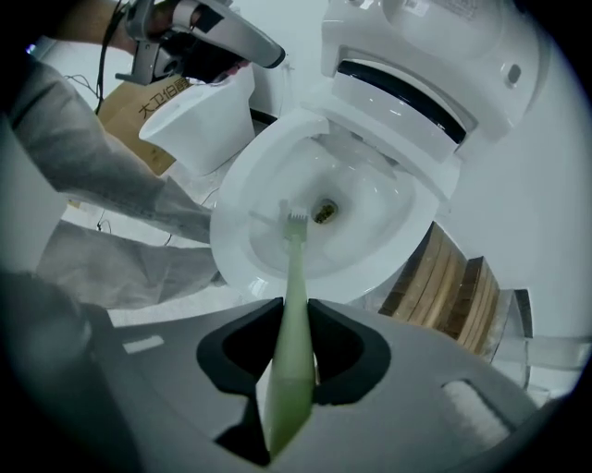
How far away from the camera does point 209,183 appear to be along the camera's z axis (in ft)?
2.309

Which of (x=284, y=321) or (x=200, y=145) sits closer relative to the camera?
(x=284, y=321)

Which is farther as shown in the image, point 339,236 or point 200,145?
point 200,145

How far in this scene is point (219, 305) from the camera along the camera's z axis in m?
0.549

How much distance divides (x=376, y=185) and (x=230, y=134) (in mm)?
745

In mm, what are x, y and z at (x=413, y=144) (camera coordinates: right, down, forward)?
(232, -175, 200)

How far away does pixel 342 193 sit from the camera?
16.02 inches

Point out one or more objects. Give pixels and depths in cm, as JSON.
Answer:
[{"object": "toilet brush", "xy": [294, 304], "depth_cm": 10.8}]

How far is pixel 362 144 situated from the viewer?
0.299 m

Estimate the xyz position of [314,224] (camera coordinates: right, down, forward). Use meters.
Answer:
(0.057, -0.024, 0.432)

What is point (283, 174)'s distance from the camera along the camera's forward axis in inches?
13.86

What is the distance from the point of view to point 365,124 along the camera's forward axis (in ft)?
0.738

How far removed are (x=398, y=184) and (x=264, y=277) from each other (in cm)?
34.5

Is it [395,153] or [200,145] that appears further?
[200,145]

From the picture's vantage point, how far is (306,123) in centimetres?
26.7

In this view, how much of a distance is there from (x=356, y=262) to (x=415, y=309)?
0.518 m

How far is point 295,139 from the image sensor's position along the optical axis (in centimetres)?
28.4

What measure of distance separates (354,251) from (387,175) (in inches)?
8.66
